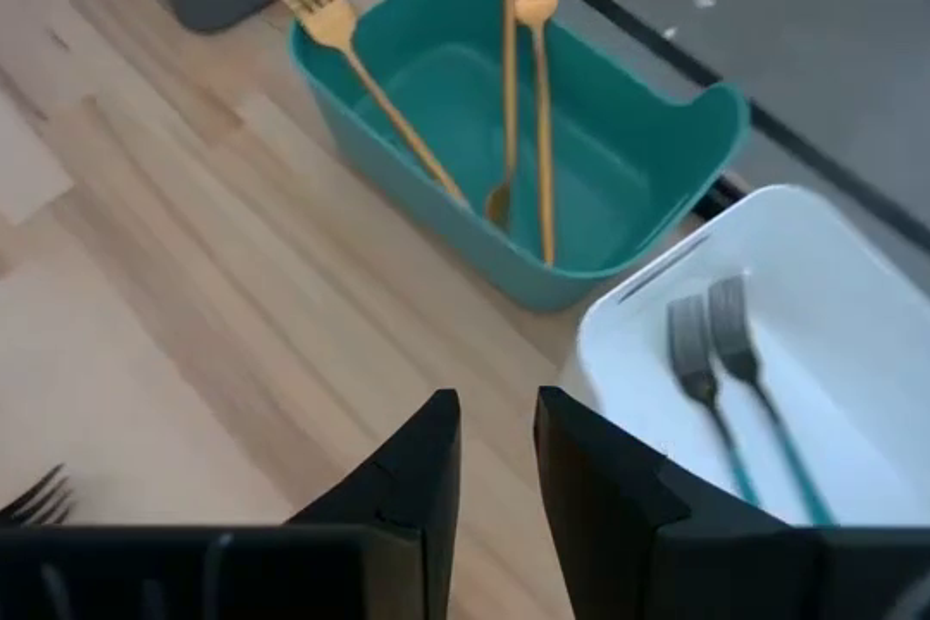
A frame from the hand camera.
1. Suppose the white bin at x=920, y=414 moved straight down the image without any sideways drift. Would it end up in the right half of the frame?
Yes
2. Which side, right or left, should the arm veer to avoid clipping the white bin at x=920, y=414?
Left
